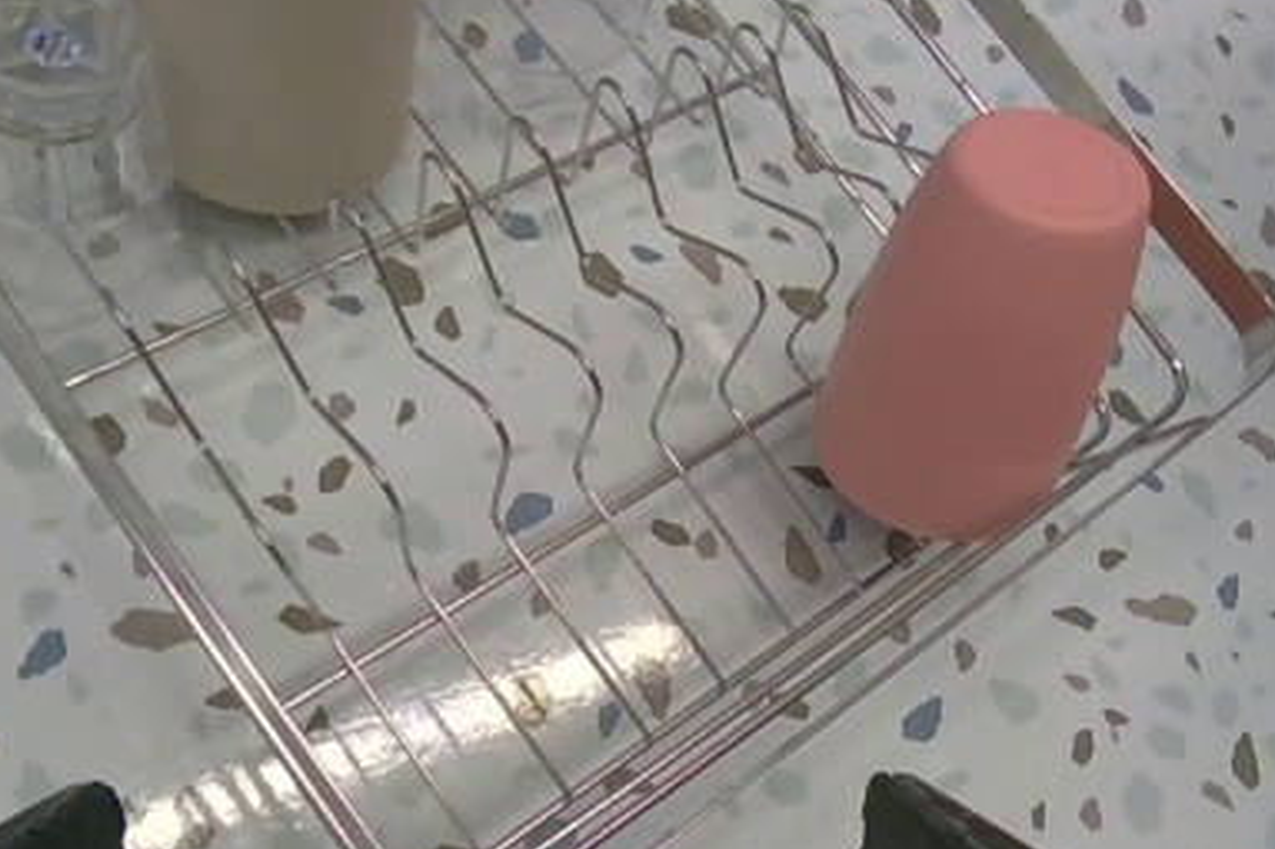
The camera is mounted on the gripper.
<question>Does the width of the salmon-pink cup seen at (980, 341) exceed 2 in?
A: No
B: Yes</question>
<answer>B</answer>
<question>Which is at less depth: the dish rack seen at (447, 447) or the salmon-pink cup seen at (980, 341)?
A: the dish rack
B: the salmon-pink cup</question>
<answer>B</answer>
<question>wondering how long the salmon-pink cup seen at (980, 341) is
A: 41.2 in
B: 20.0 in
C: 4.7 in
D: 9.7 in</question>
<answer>C</answer>
